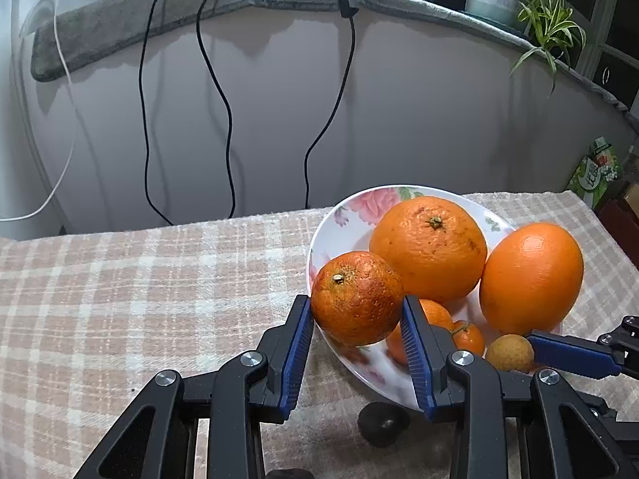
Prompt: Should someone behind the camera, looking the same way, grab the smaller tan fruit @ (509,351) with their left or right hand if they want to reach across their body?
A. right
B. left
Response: B

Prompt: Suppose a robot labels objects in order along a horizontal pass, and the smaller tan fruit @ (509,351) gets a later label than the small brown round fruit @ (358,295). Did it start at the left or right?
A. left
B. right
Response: A

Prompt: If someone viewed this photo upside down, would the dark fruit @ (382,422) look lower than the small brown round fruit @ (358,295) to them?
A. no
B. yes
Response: A

